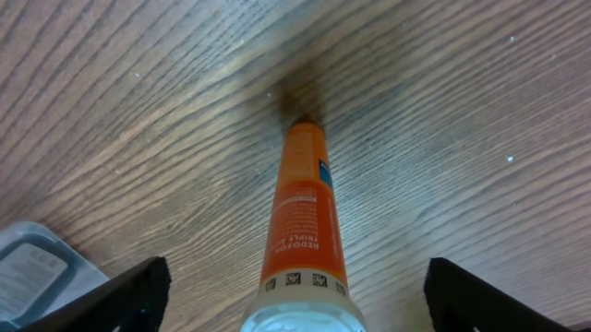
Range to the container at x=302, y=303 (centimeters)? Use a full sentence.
The container at x=302, y=303 has a depth from the camera of 7.0 cm.
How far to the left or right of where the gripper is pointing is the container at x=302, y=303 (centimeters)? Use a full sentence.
The horizontal offset in the image from the tool tip to the container at x=302, y=303 is 0.3 cm to the right.
